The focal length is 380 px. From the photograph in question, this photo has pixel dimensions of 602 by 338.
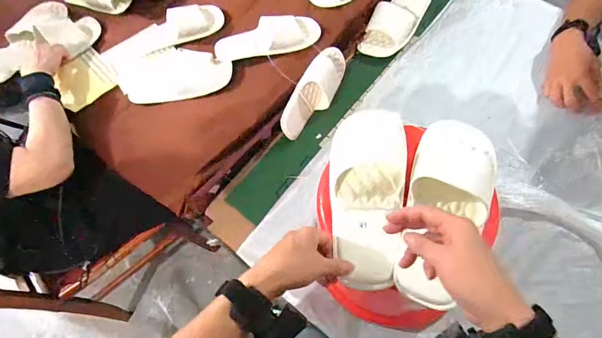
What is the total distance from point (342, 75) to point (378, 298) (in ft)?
1.695

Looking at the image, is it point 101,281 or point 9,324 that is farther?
point 9,324

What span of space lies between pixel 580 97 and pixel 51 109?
1124mm

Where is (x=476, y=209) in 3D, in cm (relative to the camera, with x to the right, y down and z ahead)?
(22.8, 5.3, 49.7)

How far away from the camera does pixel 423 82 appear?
91.2 centimetres

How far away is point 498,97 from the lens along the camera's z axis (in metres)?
0.883

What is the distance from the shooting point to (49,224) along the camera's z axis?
1.077 m

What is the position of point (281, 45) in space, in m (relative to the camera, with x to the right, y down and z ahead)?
(-0.045, -0.280, 0.867)

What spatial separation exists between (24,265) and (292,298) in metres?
0.805

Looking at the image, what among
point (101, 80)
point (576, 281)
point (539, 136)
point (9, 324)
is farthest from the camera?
point (9, 324)

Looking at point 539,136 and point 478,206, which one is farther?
point 539,136

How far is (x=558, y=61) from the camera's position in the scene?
2.787ft

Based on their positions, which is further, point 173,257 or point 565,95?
point 173,257

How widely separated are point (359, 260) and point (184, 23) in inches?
29.23

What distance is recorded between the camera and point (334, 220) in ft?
1.717

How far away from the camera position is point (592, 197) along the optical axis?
2.453 ft

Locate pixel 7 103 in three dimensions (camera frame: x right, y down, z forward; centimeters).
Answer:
(-77.7, -17.3, 100.9)

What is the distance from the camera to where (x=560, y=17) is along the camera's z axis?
0.994 metres

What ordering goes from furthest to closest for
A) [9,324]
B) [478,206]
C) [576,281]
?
[9,324], [576,281], [478,206]

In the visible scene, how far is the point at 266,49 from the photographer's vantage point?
86.5cm

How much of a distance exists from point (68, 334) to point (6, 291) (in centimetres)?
56.4

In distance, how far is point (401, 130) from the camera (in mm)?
580

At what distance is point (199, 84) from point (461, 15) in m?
0.701
